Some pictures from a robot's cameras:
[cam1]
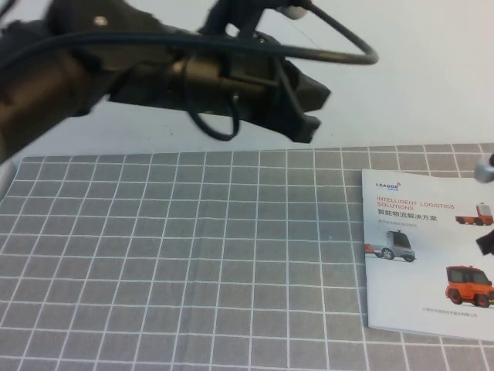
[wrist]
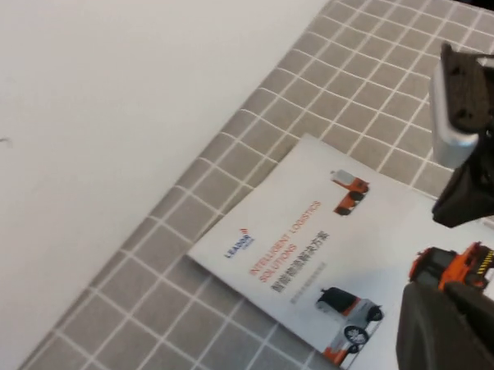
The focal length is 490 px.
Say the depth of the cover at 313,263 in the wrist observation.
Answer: Approx. 49.9 centimetres.
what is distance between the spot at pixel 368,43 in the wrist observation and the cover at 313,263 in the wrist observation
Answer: Approx. 40.5 centimetres.
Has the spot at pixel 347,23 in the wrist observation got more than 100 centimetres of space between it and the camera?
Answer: No.
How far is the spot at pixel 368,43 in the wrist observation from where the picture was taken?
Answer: Approx. 75.5 centimetres.
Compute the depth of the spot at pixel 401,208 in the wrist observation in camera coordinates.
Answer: Approx. 54.8 centimetres.
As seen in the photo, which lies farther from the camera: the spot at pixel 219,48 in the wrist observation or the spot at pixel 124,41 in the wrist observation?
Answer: The spot at pixel 219,48 in the wrist observation.
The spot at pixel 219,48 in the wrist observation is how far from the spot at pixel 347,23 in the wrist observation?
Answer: Approx. 31.8 centimetres.
